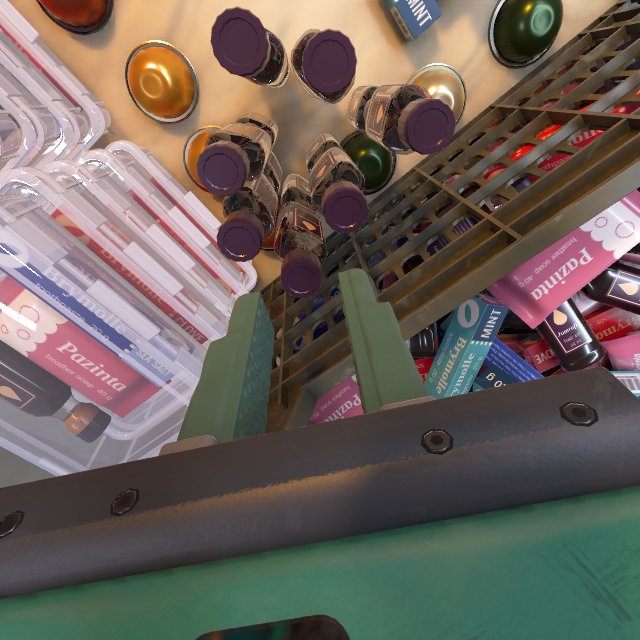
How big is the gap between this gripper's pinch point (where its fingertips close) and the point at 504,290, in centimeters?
18.5

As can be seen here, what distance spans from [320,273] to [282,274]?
0.018 metres

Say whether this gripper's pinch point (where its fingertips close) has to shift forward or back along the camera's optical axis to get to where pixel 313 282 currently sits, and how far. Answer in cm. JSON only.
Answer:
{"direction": "forward", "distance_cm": 3.3}

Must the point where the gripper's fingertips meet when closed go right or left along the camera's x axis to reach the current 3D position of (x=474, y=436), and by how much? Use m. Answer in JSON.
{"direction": "right", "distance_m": 0.029}

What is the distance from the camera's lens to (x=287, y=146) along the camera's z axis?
33.7 cm

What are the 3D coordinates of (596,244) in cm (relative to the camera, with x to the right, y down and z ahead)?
(17.3, -4.7, 24.1)

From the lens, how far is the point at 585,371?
0.063m

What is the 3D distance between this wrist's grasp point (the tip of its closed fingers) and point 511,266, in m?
0.106

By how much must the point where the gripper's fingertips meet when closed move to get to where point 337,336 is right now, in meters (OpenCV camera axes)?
(0.017, 0.017, 0.095)

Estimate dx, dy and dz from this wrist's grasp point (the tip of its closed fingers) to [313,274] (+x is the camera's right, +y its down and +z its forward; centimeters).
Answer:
(0.3, -1.5, 3.1)

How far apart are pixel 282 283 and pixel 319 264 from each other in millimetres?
21

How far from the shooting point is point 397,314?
0.717 feet

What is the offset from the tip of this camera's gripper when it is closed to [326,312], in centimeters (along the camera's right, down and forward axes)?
(1.1, 0.1, 12.8)

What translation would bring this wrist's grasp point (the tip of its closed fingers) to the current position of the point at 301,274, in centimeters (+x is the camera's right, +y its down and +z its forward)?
(-0.3, -1.5, 3.0)

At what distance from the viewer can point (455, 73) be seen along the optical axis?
31.4 cm

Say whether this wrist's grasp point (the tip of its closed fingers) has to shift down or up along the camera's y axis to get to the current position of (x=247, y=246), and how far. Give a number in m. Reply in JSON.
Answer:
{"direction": "up", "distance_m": 0.027}

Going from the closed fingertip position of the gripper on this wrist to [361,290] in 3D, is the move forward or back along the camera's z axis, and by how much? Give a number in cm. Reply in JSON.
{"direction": "back", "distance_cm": 2.4}

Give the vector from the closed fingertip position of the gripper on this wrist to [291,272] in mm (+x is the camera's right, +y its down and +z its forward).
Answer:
(-8, -16, 30)

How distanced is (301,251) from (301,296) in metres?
0.022

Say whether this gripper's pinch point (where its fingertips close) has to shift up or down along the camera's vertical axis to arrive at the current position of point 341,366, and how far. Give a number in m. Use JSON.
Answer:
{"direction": "down", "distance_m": 0.032}
